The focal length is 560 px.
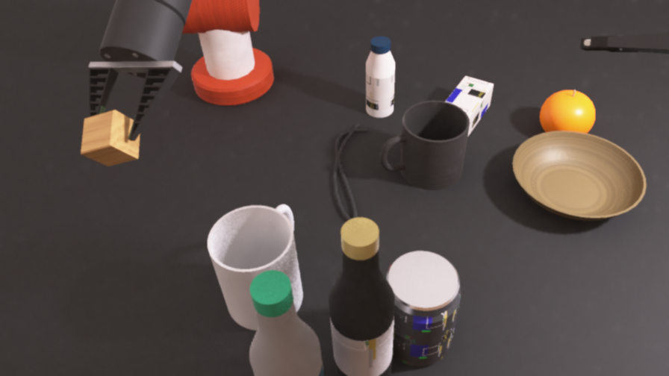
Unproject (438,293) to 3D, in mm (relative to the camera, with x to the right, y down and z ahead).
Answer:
(100, 101, 536)

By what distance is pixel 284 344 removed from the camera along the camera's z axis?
43.4 cm

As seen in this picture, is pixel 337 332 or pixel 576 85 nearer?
pixel 337 332

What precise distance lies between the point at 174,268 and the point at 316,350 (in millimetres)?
314

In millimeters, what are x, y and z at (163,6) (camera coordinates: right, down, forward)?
(-155, -165, 508)

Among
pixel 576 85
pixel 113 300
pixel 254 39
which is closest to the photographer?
pixel 113 300

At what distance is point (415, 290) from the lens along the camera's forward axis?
0.54 m

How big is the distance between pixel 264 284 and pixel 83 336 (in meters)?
0.36

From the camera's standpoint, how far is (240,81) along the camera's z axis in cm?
93.8

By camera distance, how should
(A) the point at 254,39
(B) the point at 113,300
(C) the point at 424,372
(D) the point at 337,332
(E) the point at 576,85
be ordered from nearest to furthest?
(D) the point at 337,332 → (C) the point at 424,372 → (B) the point at 113,300 → (E) the point at 576,85 → (A) the point at 254,39

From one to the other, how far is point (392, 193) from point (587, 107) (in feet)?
1.01

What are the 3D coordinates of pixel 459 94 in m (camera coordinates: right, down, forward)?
(0.195, -0.146, 0.869)

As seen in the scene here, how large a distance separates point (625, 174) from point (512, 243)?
7.71 inches

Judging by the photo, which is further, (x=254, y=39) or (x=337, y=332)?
(x=254, y=39)

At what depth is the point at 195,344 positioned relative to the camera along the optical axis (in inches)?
24.99

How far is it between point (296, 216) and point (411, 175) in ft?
0.56

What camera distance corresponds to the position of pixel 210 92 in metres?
0.93

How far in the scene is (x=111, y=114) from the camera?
19.18 inches

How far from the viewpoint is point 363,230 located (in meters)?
0.44

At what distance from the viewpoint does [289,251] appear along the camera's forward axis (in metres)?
0.58

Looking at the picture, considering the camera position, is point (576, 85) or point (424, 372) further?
point (576, 85)

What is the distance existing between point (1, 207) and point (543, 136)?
0.78m

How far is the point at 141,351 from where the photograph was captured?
63.2 centimetres
